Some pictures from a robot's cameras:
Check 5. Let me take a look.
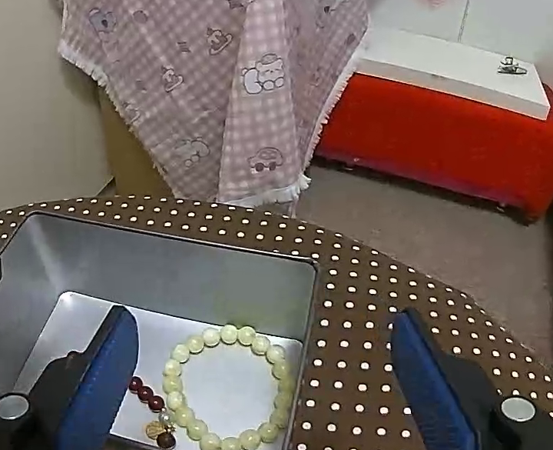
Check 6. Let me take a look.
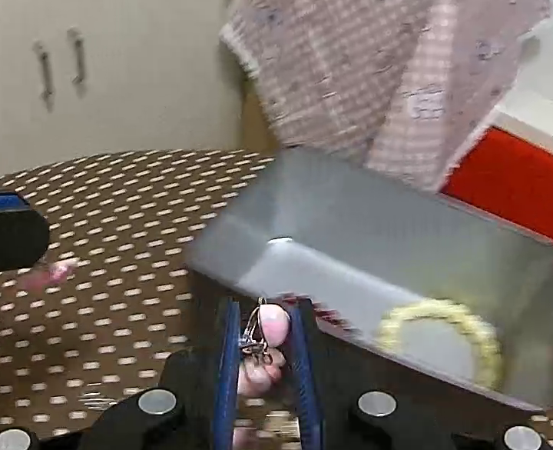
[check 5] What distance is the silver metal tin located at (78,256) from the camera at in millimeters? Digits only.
226
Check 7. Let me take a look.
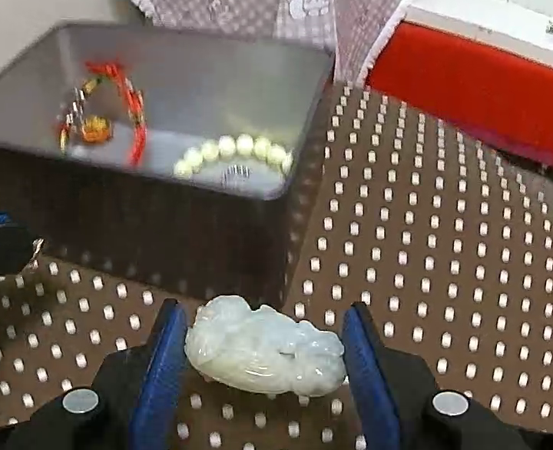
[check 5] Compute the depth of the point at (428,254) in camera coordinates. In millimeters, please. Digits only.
1226
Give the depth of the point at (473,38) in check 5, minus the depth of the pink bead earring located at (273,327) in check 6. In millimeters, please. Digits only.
1211
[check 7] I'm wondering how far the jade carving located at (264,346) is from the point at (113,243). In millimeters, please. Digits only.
83
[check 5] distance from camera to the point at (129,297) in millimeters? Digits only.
244
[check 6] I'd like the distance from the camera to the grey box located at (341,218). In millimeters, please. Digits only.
247
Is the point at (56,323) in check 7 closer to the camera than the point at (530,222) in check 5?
Yes
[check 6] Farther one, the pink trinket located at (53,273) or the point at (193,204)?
point at (193,204)
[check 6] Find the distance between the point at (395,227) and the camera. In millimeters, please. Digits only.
236
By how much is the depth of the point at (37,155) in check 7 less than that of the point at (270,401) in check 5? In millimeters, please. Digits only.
74
